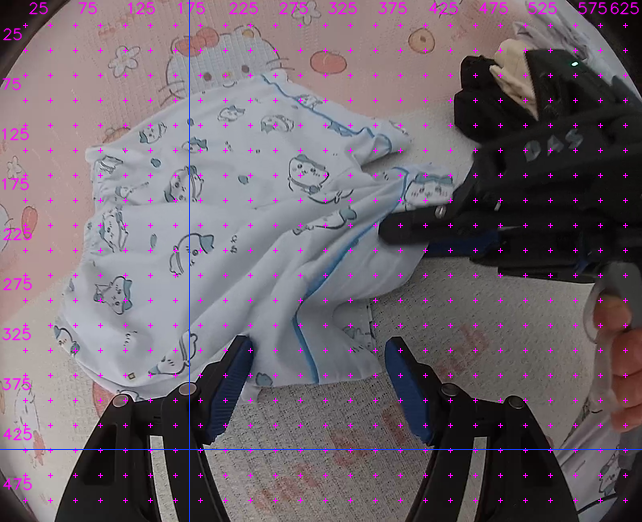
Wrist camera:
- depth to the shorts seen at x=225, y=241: 145 mm
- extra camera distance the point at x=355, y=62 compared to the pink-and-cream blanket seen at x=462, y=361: 184 mm
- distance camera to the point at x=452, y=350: 129 mm
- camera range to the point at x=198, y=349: 119 mm
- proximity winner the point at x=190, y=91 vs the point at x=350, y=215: the point at x=350, y=215
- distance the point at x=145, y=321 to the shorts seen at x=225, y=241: 79 mm
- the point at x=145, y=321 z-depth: 135 mm
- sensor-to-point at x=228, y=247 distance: 141 mm
